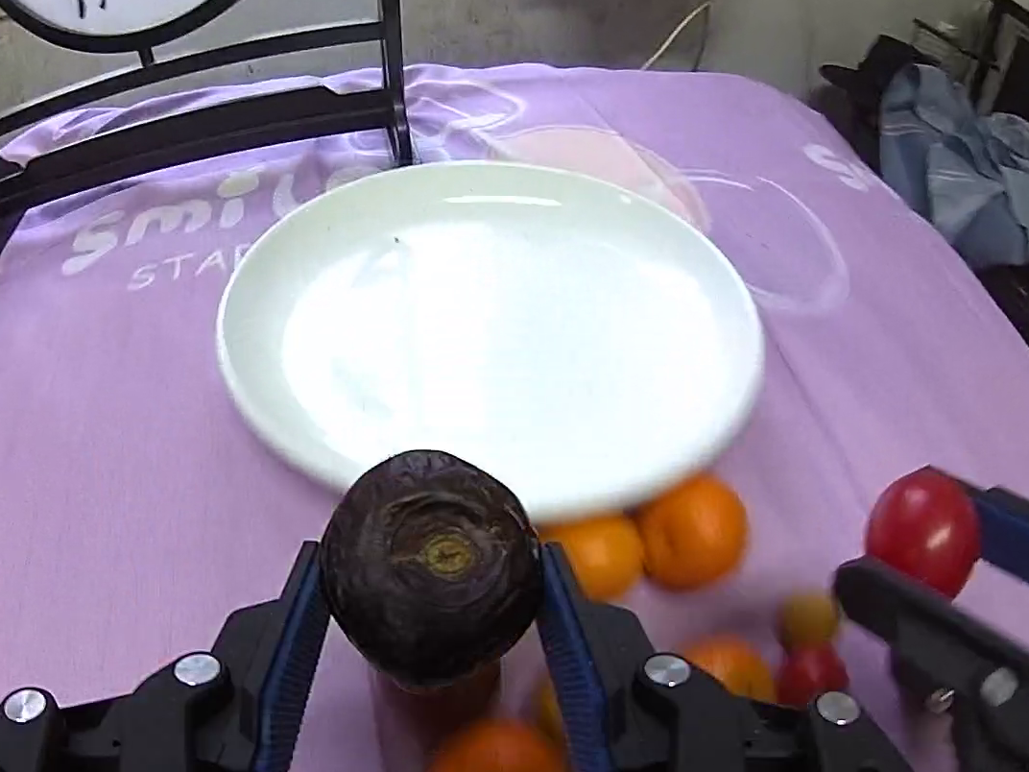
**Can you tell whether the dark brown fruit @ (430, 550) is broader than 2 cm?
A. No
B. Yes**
B

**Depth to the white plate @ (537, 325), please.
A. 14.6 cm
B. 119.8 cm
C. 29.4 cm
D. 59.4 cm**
C

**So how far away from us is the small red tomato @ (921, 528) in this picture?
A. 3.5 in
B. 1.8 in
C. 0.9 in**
A

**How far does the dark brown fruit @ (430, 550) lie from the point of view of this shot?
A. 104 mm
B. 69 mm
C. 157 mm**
A

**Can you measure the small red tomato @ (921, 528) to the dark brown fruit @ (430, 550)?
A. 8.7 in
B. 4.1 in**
B

